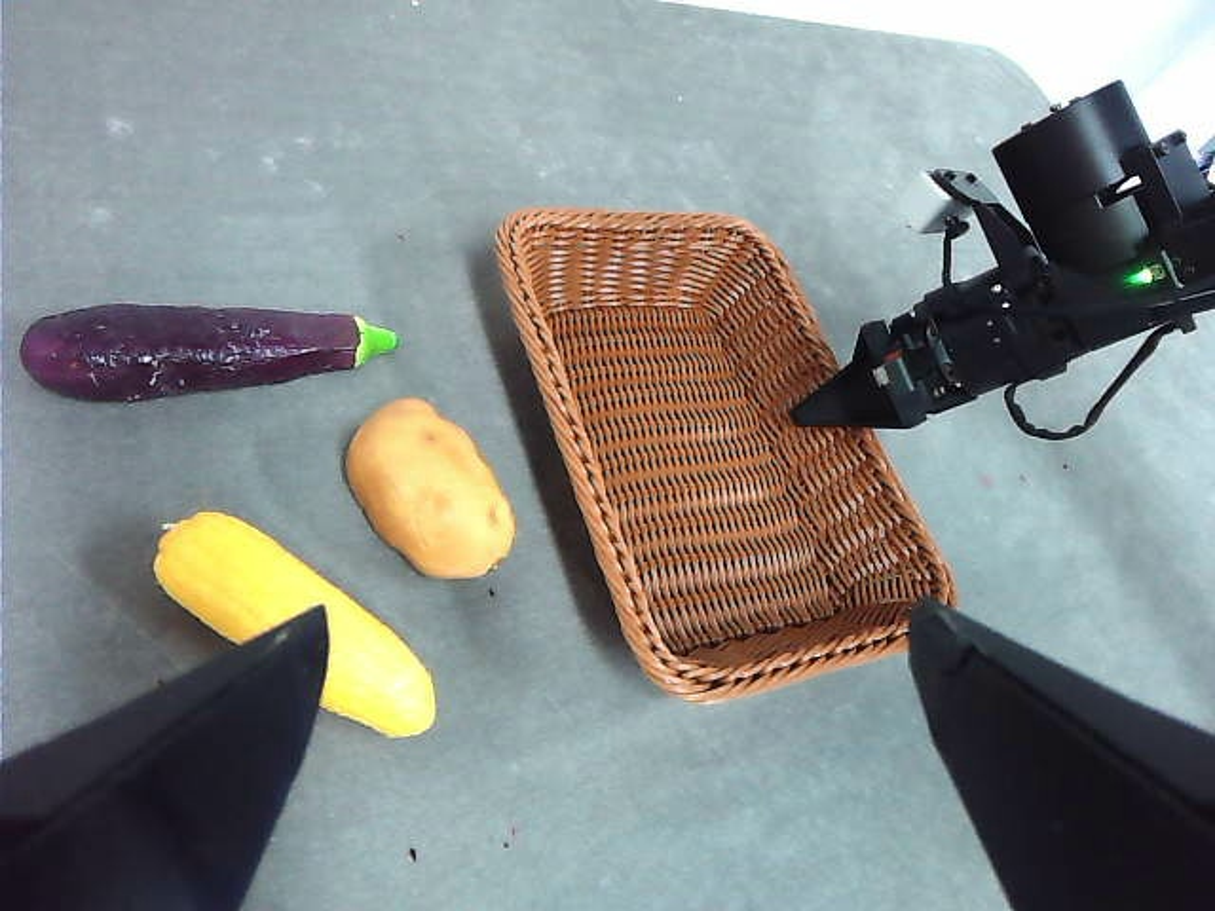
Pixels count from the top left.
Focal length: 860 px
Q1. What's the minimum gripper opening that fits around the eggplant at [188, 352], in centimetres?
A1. 4.0 centimetres.

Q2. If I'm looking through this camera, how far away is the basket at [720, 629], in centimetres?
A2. 46.2 centimetres.

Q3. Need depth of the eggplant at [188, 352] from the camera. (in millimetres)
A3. 408 millimetres.

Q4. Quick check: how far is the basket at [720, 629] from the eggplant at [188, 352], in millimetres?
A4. 298 millimetres.

